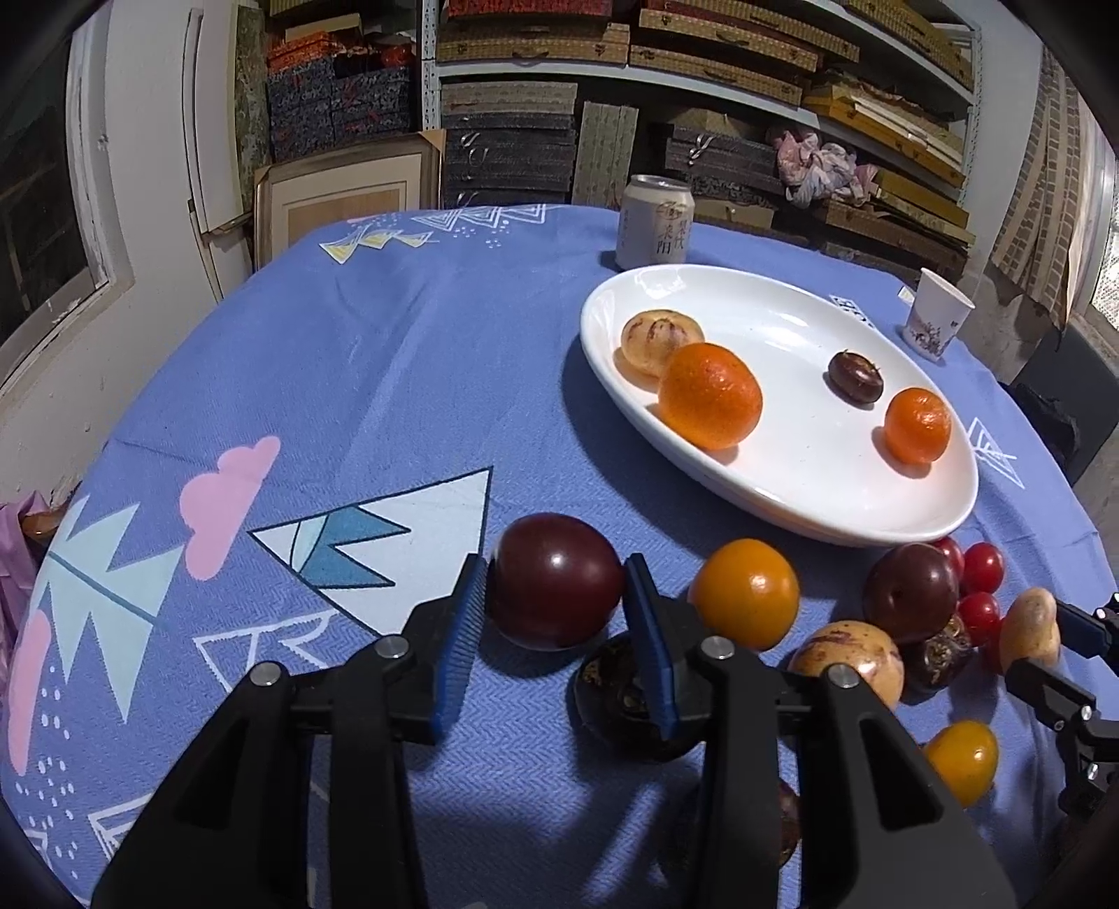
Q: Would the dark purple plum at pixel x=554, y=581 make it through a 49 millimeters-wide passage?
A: Yes
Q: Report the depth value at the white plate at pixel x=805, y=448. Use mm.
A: Approximately 198 millimeters
